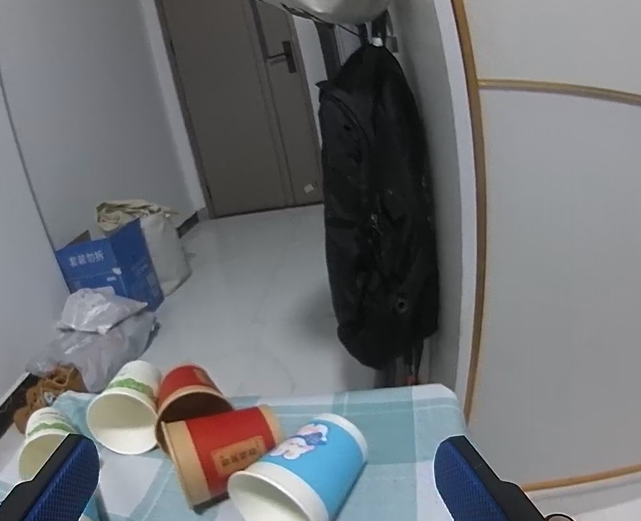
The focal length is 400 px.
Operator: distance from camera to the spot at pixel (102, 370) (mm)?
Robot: From where the picture was taken, the spot at pixel (102, 370) is about 1049 mm away.
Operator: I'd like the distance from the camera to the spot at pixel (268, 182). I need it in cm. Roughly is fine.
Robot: The depth of the spot at pixel (268, 182) is 264 cm.
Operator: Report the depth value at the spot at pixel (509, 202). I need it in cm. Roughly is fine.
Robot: The range from the camera to the spot at pixel (509, 202) is 34 cm.
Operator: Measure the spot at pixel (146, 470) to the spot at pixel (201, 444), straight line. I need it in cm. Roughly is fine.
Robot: The segment joining the spot at pixel (146, 470) and the spot at pixel (201, 444) has a length of 10 cm.
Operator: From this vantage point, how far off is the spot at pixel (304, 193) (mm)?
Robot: The z-distance from the camera to the spot at pixel (304, 193) is 2655 mm.
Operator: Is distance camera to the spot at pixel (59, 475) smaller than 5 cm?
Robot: no
